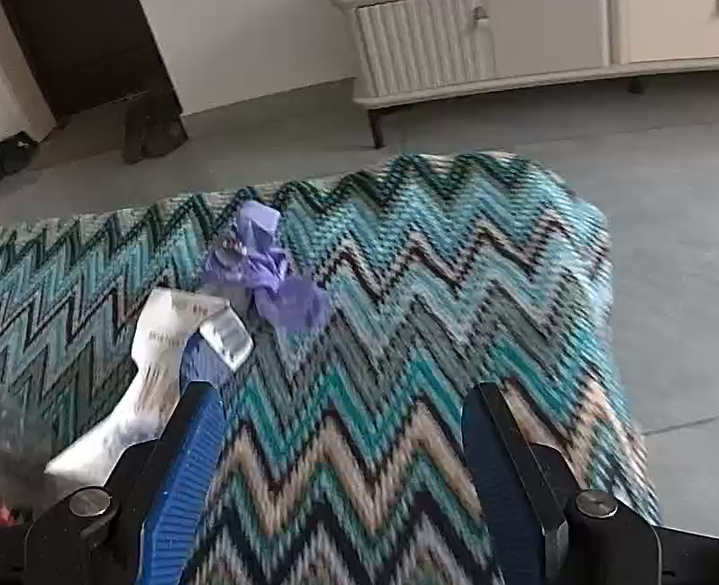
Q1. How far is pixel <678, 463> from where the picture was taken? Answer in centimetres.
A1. approx. 62.7 cm

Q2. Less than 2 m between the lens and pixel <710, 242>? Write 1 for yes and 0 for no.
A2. 1

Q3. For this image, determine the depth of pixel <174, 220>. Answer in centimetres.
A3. approx. 41.4 cm

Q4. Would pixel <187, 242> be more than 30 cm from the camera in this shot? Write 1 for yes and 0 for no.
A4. 1

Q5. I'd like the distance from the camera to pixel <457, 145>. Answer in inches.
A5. approx. 50.6 in

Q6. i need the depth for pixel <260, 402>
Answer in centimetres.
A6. approx. 27.8 cm

